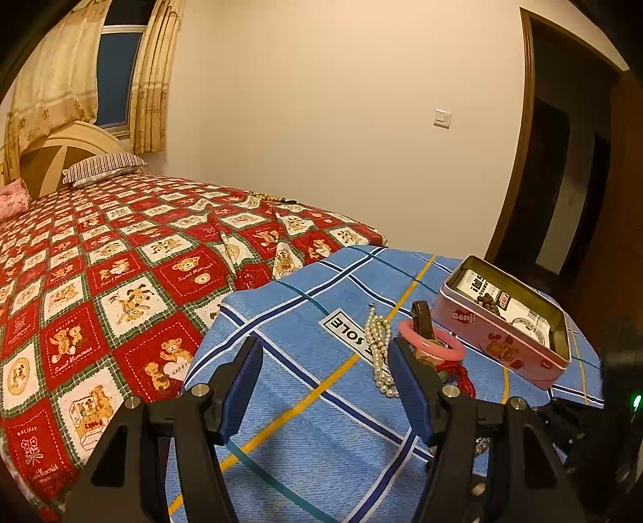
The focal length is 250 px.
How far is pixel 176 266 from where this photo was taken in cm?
28.7

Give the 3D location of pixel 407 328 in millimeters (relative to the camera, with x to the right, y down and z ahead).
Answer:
(79, 47, 222)

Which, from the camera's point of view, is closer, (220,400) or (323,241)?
(220,400)

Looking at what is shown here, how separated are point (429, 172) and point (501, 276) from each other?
1.057 metres

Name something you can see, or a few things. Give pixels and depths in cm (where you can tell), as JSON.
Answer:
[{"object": "dark doorway", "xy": [563, 181]}, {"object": "brown watch strap", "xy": [421, 320], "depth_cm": 22.5}, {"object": "pearl necklace", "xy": [380, 350]}, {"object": "open pink tin", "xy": [506, 326], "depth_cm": 21.0}, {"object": "red bear-print quilt", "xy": [101, 282]}, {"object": "red cord", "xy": [462, 376]}]

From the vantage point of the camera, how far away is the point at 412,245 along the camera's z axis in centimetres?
139.2

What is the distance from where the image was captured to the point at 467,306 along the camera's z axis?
0.243 m

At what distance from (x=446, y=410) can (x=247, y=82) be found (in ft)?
6.886

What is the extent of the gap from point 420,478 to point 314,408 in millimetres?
92

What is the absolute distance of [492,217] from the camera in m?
1.090

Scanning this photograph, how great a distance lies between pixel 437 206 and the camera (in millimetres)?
1225

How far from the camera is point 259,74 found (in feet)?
4.283

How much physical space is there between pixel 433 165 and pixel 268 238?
1.142 metres

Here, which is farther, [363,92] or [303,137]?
[303,137]

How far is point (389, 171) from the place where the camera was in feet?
4.179

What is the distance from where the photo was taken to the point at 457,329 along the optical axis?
25.7 cm

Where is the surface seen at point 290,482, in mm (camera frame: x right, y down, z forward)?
(-19, 118, 106)

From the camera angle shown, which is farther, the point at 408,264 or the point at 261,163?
the point at 261,163
